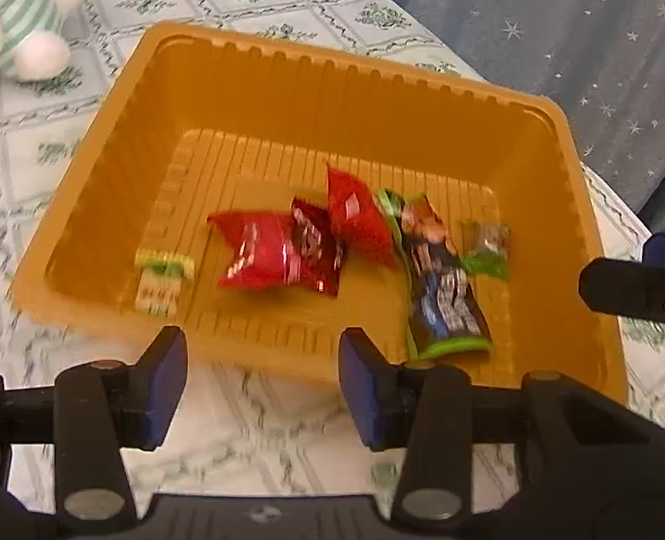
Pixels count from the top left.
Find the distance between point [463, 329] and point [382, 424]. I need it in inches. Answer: 7.9 in.
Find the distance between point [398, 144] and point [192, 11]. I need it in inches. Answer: 9.3 in.
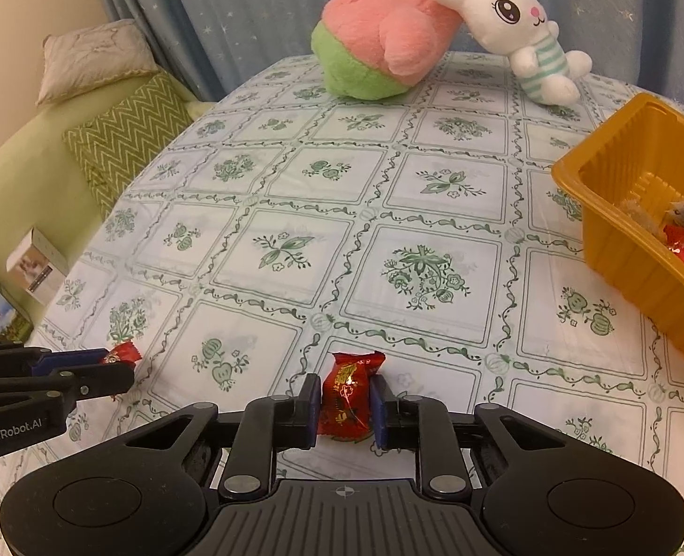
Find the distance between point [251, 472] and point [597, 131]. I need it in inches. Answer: 9.4 in.
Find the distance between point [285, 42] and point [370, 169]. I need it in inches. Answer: 29.5 in.
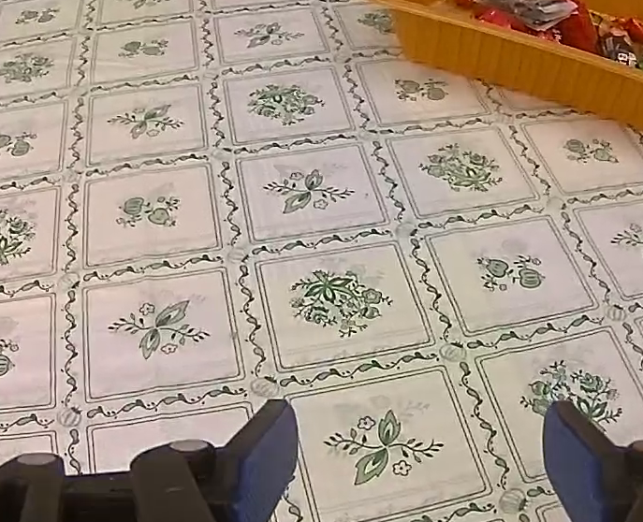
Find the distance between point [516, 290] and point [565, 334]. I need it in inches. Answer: 1.5 in.
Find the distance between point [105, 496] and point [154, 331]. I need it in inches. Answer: 11.0 in.
